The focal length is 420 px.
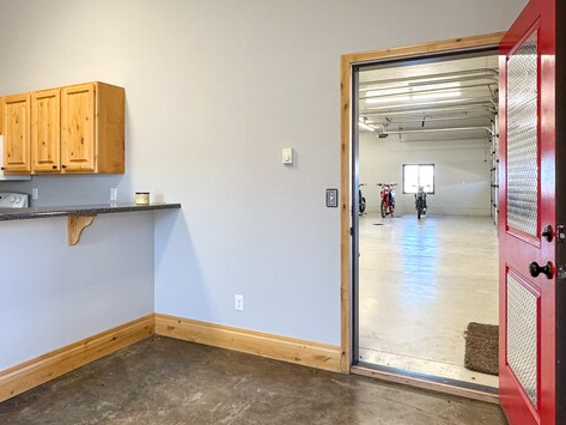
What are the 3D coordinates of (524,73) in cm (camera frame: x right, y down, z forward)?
(105, -60, 189)

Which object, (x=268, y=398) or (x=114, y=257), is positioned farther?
(x=114, y=257)

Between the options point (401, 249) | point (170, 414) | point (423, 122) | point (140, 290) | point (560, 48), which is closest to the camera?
point (560, 48)

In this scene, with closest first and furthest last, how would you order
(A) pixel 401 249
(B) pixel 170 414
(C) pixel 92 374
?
(B) pixel 170 414 → (C) pixel 92 374 → (A) pixel 401 249

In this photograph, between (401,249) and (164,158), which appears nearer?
(164,158)

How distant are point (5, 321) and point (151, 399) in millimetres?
975

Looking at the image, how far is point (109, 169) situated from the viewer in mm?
3529

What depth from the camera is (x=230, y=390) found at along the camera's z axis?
99.8 inches

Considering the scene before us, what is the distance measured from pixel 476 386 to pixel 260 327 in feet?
4.79

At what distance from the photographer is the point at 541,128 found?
1.63m

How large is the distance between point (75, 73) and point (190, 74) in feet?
4.43

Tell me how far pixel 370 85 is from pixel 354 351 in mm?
5599

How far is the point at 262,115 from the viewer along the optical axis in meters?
3.06

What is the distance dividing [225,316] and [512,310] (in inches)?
77.6

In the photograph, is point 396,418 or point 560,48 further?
point 396,418

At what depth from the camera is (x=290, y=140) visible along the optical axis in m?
2.97

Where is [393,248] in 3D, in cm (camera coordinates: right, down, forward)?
(210, 70, 815)

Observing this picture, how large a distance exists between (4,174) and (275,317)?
3150 millimetres

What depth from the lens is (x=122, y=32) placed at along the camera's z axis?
3619mm

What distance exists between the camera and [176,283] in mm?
3440

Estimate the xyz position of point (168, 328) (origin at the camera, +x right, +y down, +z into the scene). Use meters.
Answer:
(-0.97, 0.98, 3.46)

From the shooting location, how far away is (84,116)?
3491mm

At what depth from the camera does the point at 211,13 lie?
3.24m
